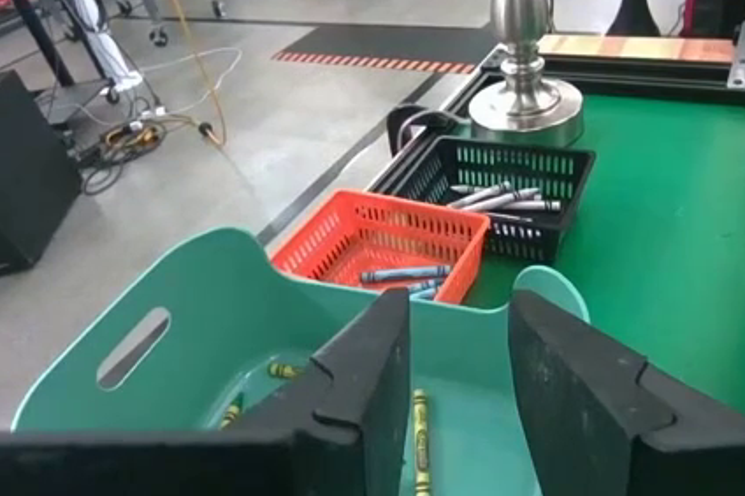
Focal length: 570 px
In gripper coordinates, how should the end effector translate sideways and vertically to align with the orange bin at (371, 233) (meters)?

0.046 meters left, 0.138 meters down

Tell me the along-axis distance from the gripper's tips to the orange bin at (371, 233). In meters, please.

about 0.387 meters

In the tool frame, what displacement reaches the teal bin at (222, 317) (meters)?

0.145 meters left, 0.153 meters down, 0.261 meters forward

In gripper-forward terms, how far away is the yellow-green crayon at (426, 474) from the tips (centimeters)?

about 17.1 centimeters

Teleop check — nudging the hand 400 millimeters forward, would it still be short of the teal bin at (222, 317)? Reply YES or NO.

NO

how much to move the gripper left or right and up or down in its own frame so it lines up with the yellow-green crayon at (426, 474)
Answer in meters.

0.001 meters left, 0.208 meters down

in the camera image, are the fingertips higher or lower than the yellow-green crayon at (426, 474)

higher

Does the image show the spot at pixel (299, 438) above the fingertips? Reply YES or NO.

NO

